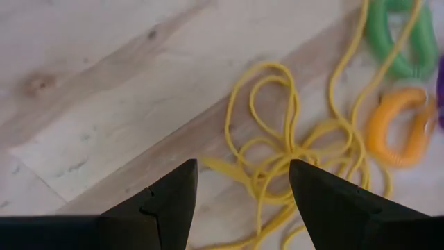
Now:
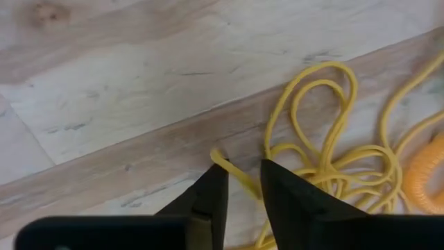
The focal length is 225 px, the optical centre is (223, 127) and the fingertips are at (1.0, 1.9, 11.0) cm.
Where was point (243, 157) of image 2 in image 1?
[222, 157]
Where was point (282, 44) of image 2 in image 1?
[223, 58]
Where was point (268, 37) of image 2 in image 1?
[210, 56]
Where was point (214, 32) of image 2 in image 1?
[168, 64]
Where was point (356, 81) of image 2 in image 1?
[290, 73]
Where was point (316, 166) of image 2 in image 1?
[283, 150]
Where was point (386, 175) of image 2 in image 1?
[348, 143]
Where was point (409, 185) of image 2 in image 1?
[374, 145]
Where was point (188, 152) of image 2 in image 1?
[175, 164]
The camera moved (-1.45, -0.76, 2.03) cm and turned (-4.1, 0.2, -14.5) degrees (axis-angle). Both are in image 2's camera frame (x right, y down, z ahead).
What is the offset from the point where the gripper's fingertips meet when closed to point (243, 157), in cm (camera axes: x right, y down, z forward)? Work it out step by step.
In image 1: (222, 157)
Lens distortion: small
Without the rotation = (222, 157) rotated by (4.1, -0.2, 14.5) degrees = (216, 140)
Parallax in x = 216 − 243 = -27 px
Pixels from centre = 216 − 223 = -7 px
Depth = (focal length × move right − pixels from centre × move ahead) ÷ parallax = (225 × (-1.45) − (-7) × 2.03) ÷ (-27) = (-326.25 − (-14.21)) ÷ (-27) = -312.04 ÷ (-27) = 11.6 cm
Right of the camera = (x − centre x) × depth ÷ focal length = (243 − 223) × 11.6 ÷ 225 = 1.0 cm
Down from the camera = (y − centre y) × depth ÷ focal length = (157 − 127) × 11.6 ÷ 225 = 1.5 cm
From the fingertips = (right, down, depth) − fingertips = (1.0, 1.5, 11.6) − (1.0, 1.9, 11.0) = (0.0, -0.4, 0.6) cm
Is that point where the fingertips would close? maybe
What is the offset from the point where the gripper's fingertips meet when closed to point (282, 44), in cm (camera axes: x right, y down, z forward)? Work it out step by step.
In image 1: (223, 58)
Lens distortion: small
Without the rotation = (223, 58) rotated by (4.1, -0.2, 14.5) degrees = (242, 42)
Parallax in x = 242 − 282 = -40 px
Pixels from centre = 242 − 223 = 19 px
Depth = (focal length × move right − pixels from centre × move ahead) ÷ parallax = (225 × (-1.45) − 19 × 2.03) ÷ (-40) = (-326.25 − 38.57) ÷ (-40) = -364.82 ÷ (-40) = 9.1 cm
Right of the camera = (x − centre x) × depth ÷ focal length = (282 − 223) × 9.1 ÷ 225 = 2.4 cm
Down from the camera = (y − centre y) × depth ÷ focal length = (44 − 127) × 9.1 ÷ 225 = -3.4 cm
From the fingertips = (right, down, depth) − fingertips = (2.4, -3.4, 9.1) − (1.0, 1.9, 11.0) = (1.4, -5.3, -1.9) cm
Is that point where the fingertips would close? no
